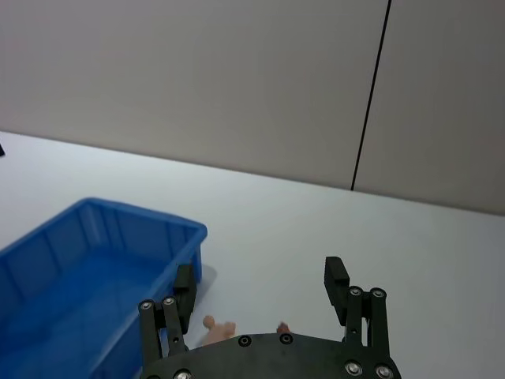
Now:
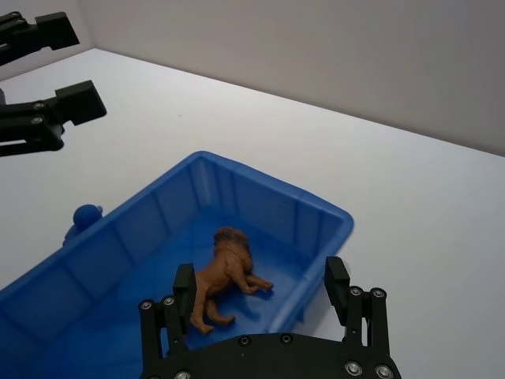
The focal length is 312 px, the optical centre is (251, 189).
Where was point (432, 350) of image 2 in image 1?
[273, 312]
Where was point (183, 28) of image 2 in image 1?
[70, 107]
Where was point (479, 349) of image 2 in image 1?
[302, 303]
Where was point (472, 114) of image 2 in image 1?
[297, 157]
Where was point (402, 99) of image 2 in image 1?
[252, 152]
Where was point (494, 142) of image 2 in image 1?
[315, 175]
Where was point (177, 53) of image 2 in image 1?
[65, 128]
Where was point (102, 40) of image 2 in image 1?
out of view
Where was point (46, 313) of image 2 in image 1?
out of view
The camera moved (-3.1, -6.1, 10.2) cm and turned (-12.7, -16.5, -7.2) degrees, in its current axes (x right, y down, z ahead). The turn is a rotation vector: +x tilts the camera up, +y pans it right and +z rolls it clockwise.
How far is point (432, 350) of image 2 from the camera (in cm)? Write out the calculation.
Match in image 1: (273, 312)
Lens distortion: small
Without the rotation = (273, 312) rotated by (12.7, 16.5, 7.2) degrees = (352, 249)
Disparity in y = 249 - 350 = -101 px
Pixels from centre = 249 - 189 = 60 px
Depth = (focal length * move down - pixels from centre * move ahead) / disparity = (312 * (-6.1) - 60 * 10.2) / (-101) = (-1903.2 - 612) / (-101) = -2515.2 / (-101) = 24.9 cm
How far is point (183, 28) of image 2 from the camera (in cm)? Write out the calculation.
Match in image 1: (70, 107)
Lens distortion: small
Without the rotation = (70, 107) rotated by (12.7, 16.5, 7.2) degrees = (180, 24)
Disparity in y = 24 - 28 = -4 px, too small to triangulate
Estimated depth: about 60.6 cm
